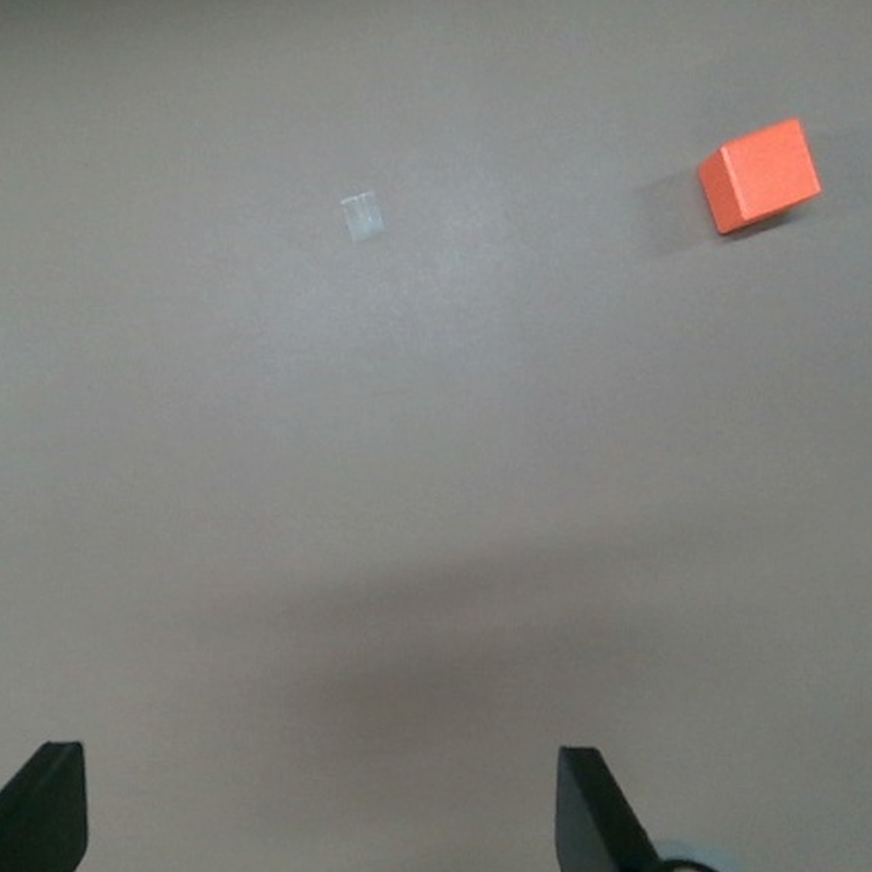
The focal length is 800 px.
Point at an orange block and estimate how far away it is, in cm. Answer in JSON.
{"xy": [759, 176], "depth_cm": 49.4}
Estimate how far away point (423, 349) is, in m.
0.56
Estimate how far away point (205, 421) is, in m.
0.58
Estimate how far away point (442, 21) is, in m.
0.54
